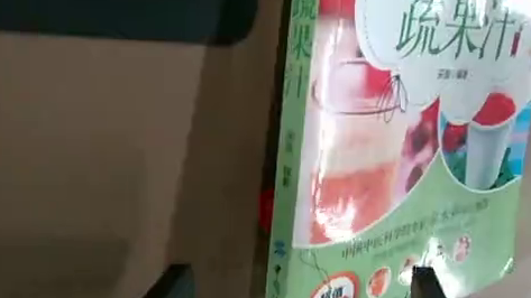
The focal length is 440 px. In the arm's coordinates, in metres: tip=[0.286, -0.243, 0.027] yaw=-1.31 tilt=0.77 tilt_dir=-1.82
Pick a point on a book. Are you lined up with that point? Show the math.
Book: at (415, 98)
Where the gripper would land, going straight down: (292, 265)
Error right in the picture: about 0.069 m
Error up in the picture: about 0.047 m
Picture right, in the arm's axes = (cos(yaw), sin(yaw)) = (cos(-1.31), sin(-1.31)) = (0.258, -0.966)
Picture up, in the arm's axes = (-sin(yaw), cos(yaw)) = (0.966, 0.258)
Move = error right * picture right + error up * picture up = 0.069 * (0.258, -0.966) + 0.047 * (0.966, 0.258) = (0.063, -0.055) m
Goal = tip + move = (0.286, -0.243) + (0.063, -0.055) = (0.349, -0.298) m
Length of the move = sqrt(0.063^2 + (-0.055)^2) = 0.084 m
Lined up (within 0.02 m)? 0.084 >= 0.02, so no
